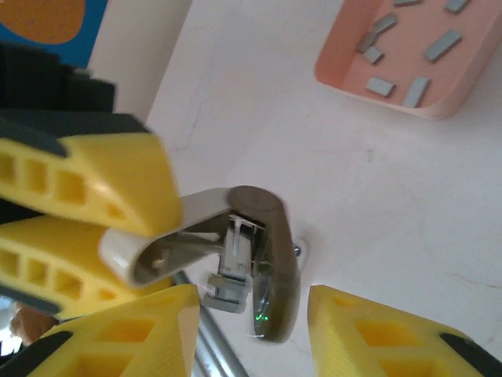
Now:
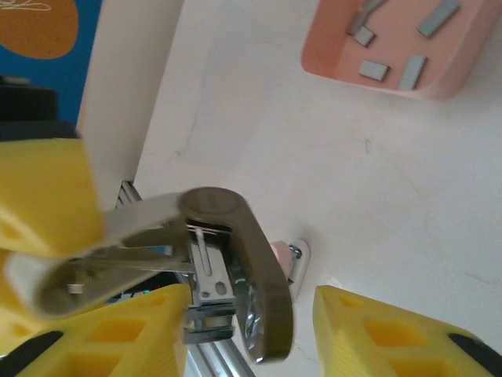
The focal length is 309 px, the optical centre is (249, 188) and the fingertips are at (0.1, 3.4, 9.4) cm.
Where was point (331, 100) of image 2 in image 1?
[337, 110]
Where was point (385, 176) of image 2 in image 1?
[385, 184]
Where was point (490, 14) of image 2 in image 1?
[490, 48]
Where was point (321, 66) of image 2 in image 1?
[331, 77]
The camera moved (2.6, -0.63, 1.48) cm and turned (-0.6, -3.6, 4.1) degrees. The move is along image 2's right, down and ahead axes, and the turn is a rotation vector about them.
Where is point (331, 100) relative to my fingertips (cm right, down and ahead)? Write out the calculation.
Match in image 1: (337, 110)
Lens distortion: small
With the camera's turn undone = (337, 110) rotated by (0.6, 3.6, -4.1) degrees = (353, 98)
Shift in x = 353 − 331 = 22 px
Pixels from centre = 353 − 249 = 104 px
Depth = (focal length × move right − pixels from centre × move ahead) / shift = (309 × 2.6 − 104 × 1.48) / 22 = (803.4 − 153.92) / 22 = 649.48 / 22 = 29.5 cm
Right of the camera = (x − centre x) × depth / focal length = (331 − 249) × 29.5 / 309 = 7.8 cm
Down from the camera = (y − centre y) × depth / focal length = (100 − 188) × 29.5 / 309 = -8.4 cm
From the fingertips = (right, down, depth) − fingertips = (7.8, -8.4, 29.5) − (0.1, 3.4, 9.4) = (7.7, -11.8, 20.1) cm
Between the fingers? no
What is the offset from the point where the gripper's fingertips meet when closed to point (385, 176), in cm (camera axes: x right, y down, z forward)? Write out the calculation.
Match in image 1: (385, 184)
Lens distortion: small
With the camera's turn undone = (385, 184) rotated by (0.6, 3.6, -4.1) degrees = (408, 170)
Shift in x = 408 − 385 = 23 px
Pixels from centre = 408 − 249 = 159 px
Depth = (focal length × move right − pixels from centre × move ahead) / shift = (309 × 2.6 − 159 × 1.48) / 23 = (803.4 − 235.32) / 23 = 568.08 / 23 = 24.7 cm
Right of the camera = (x − centre x) × depth / focal length = (385 − 249) × 24.7 / 309 = 10.9 cm
Down from the camera = (y − centre y) × depth / focal length = (176 − 188) × 24.7 / 309 = -1.0 cm
From the fingertips = (right, down, depth) − fingertips = (10.9, -1.0, 24.7) − (0.1, 3.4, 9.4) = (10.8, -4.4, 15.3) cm
Between the fingers? no
